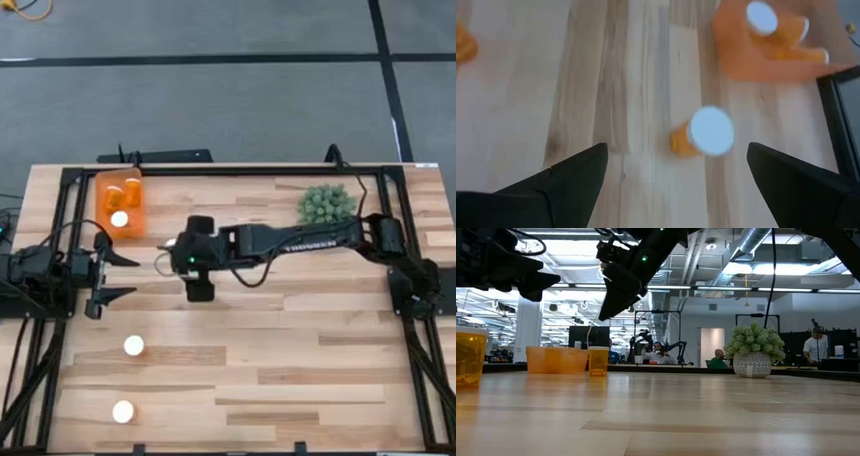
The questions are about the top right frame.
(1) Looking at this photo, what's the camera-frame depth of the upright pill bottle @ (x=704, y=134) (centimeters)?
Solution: 18.2
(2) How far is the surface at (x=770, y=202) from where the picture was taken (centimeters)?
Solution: 8.7
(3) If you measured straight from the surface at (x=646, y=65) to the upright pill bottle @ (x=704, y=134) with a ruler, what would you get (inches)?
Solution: 5.1
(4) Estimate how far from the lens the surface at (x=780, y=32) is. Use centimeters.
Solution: 31.2
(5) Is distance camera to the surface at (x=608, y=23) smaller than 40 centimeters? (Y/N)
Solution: Y
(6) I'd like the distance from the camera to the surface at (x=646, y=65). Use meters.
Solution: 0.263
